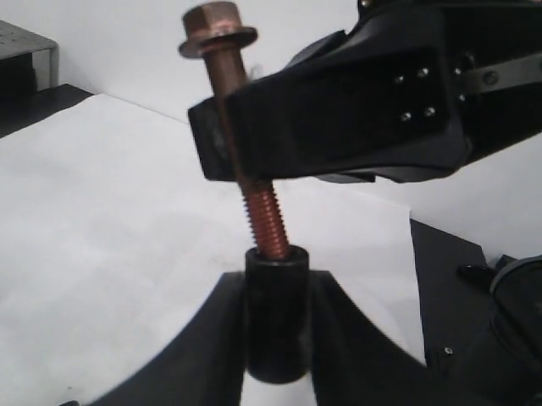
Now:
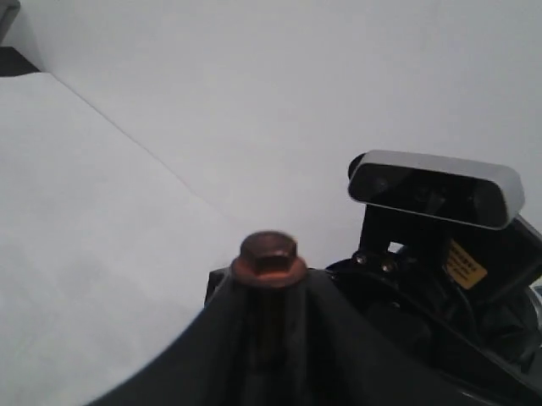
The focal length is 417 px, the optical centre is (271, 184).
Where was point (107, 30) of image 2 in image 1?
[129, 32]
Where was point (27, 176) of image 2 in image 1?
[101, 184]
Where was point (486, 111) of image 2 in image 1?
out of view
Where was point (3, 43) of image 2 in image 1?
[59, 83]
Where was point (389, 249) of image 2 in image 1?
moved
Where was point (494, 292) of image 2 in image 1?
moved
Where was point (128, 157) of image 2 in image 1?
[189, 142]
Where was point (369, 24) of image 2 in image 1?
out of view
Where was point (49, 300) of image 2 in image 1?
[141, 281]
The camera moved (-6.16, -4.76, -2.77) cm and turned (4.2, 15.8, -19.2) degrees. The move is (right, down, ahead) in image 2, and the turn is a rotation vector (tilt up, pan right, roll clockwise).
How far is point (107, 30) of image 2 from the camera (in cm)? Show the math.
In image 1: (129, 32)
Lens distortion: small
Corrected for the turn = (129, 32) rotated by (-4.2, -15.8, 19.2) degrees = (55, -13)
Disparity in x = 55 - 107 = -52 px
Pixels from centre = 55 - 271 = -216 px
Depth = (focal length * move right - pixels from centre * move ahead) / disparity = (417 * (-6.16) - (-216) * (-2.77)) / (-52) = (-2568.72 - 598.32) / (-52) = -3167.04 / (-52) = 60.9 cm
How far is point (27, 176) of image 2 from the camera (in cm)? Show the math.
In image 1: (101, 184)
Lens distortion: small
Corrected for the turn = (101, 184) rotated by (-4.2, -15.8, 19.2) degrees = (-45, 130)
Disparity in x = -45 - 27 = -72 px
Pixels from centre = -45 - 271 = -316 px
Depth = (focal length * move right - pixels from centre * move ahead) / disparity = (417 * (-6.16) - (-316) * (-2.77)) / (-72) = (-2568.72 - 875.32) / (-72) = -3444.04 / (-72) = 47.8 cm
